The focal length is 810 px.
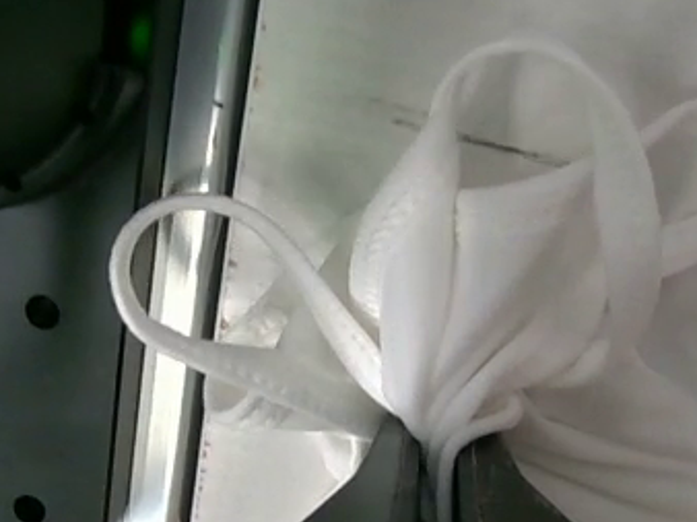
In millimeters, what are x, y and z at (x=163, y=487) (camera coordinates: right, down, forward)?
(-36, 44, 159)

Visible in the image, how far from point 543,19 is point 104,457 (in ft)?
0.365

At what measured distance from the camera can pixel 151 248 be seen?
14.8 cm

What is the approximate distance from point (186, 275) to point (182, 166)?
2.0cm

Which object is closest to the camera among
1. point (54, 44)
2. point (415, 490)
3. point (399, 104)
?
point (415, 490)

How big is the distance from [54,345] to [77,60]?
0.168ft

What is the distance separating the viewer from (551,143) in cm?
13.9

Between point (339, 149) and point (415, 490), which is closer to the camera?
point (415, 490)

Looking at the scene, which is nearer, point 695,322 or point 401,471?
point 401,471

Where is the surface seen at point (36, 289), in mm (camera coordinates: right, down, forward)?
(-55, 5, 149)

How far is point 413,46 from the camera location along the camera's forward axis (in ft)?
0.465

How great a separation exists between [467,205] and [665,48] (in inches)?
1.68

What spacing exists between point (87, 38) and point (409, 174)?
0.179 ft

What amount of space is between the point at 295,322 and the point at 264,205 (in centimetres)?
2.2

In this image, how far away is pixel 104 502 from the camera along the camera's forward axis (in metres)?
0.155

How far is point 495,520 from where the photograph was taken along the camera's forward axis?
0.088 meters

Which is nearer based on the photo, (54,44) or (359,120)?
(54,44)

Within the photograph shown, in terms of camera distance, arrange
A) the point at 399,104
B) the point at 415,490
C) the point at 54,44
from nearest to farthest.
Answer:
1. the point at 415,490
2. the point at 54,44
3. the point at 399,104

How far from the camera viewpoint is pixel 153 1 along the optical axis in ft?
0.440

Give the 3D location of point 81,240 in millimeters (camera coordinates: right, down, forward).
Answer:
(-46, -3, 146)

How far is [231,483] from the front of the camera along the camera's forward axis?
16.3 centimetres

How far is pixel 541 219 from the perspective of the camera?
137 mm

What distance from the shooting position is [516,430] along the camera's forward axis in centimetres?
13.9
